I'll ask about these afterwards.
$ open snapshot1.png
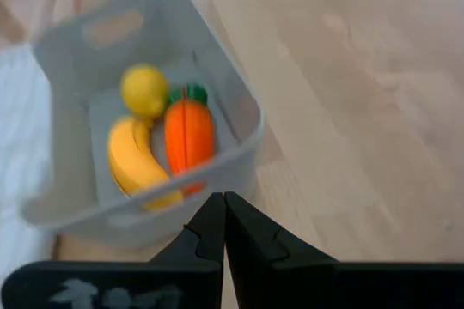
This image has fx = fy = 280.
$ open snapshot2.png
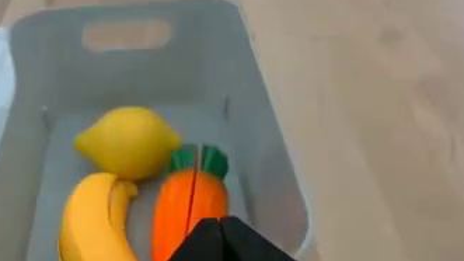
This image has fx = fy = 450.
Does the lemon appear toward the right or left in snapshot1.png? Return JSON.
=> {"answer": "left"}
